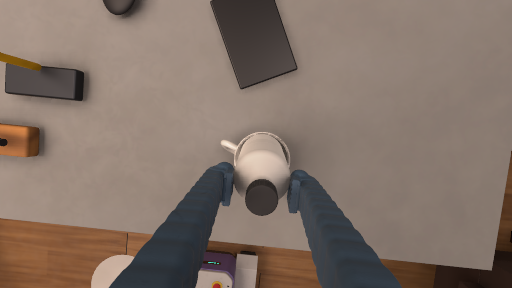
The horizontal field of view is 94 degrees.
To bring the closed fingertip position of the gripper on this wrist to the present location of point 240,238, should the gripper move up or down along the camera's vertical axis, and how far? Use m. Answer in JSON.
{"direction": "down", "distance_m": 0.143}

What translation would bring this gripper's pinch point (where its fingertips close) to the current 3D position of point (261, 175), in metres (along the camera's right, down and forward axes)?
(0.000, -0.018, -0.039)

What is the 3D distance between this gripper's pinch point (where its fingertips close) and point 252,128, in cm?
20.6

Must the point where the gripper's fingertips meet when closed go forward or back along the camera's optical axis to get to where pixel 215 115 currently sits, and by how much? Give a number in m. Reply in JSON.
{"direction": "forward", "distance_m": 0.188}

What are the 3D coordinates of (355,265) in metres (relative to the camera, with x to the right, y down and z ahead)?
(0.042, 0.052, 0.103)

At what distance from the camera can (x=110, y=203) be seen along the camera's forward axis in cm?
50.2

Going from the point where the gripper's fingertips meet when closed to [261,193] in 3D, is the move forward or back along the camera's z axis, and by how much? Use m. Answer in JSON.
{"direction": "back", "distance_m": 0.069}

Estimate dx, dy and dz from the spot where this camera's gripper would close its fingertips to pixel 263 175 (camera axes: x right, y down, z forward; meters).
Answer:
(0.002, -0.018, -0.039)

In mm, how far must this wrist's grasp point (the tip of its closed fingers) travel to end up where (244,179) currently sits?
37

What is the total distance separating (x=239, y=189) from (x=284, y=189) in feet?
0.172

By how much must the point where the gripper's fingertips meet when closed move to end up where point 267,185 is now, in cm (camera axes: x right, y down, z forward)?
(0.5, -1.3, -6.9)

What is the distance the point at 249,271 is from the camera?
3.793 ft

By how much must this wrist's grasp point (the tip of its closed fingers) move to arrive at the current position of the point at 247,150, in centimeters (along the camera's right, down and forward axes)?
(-1.7, -4.4, 0.7)

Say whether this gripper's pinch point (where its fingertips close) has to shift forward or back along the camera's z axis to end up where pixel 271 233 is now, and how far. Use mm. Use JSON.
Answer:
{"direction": "forward", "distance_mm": 200}

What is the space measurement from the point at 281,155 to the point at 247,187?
2.86 inches

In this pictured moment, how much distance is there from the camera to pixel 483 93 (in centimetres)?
47.3

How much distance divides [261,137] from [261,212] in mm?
152

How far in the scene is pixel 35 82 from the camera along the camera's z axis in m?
0.465

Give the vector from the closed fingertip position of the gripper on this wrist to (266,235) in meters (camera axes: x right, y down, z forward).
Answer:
(0.016, 0.137, 0.200)

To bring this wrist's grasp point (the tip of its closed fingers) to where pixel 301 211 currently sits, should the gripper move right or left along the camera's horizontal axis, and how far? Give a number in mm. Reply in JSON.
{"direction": "right", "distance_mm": 39}
